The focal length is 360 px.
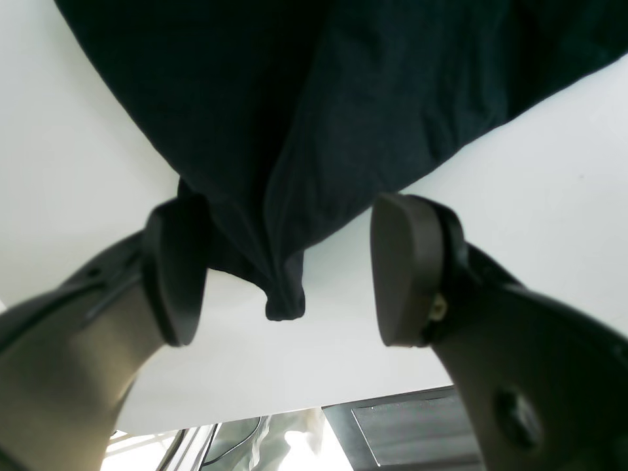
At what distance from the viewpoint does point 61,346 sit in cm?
6.2

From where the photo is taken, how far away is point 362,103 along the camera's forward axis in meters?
0.148

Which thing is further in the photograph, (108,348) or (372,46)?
(372,46)

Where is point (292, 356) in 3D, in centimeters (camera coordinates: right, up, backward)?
(-1.5, -8.4, -24.5)

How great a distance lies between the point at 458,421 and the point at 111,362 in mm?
668

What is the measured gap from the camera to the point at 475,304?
7.7 centimetres

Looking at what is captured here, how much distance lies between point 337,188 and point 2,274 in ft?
1.008

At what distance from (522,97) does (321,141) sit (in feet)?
0.265

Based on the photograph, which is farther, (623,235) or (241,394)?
(241,394)

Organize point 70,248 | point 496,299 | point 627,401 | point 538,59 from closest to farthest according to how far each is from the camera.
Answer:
point 627,401 → point 496,299 → point 538,59 → point 70,248

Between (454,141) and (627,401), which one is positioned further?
(454,141)

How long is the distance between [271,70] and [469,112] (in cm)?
8.6

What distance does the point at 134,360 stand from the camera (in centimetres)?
8.2

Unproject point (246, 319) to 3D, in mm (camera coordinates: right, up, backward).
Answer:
(-46, -58, -243)

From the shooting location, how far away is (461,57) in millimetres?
142

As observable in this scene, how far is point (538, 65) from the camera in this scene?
0.454 ft

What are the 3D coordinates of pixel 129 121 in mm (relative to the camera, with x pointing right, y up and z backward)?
(-108, 67, -204)

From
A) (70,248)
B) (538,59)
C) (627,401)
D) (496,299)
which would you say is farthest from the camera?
(70,248)

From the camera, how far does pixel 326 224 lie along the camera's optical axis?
166 millimetres

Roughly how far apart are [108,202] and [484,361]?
24.0 cm

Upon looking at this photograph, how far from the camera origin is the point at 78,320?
6.6 cm

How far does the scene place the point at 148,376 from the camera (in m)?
0.299

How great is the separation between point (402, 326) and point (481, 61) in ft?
0.371
